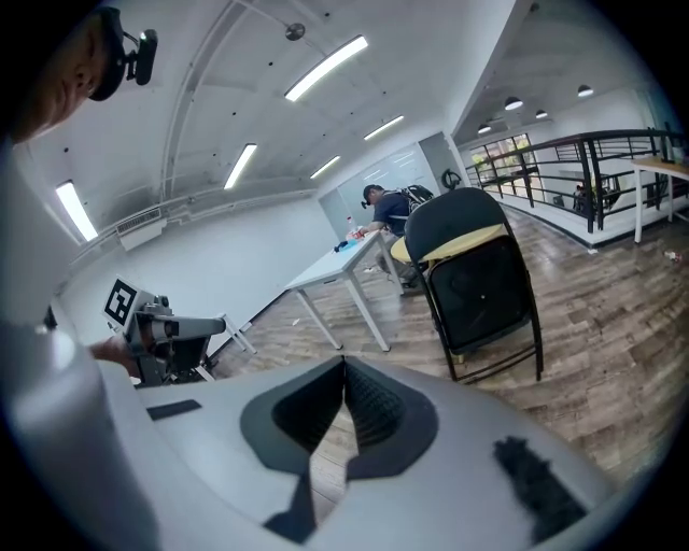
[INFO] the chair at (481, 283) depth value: 0.53 m
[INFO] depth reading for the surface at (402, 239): 0.98 m
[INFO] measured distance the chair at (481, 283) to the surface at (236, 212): 5.09 m
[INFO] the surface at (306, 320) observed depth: 2.34 m
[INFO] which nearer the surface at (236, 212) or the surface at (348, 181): the surface at (236, 212)
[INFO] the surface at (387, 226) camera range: 1.62 m
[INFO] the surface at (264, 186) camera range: 4.18 m
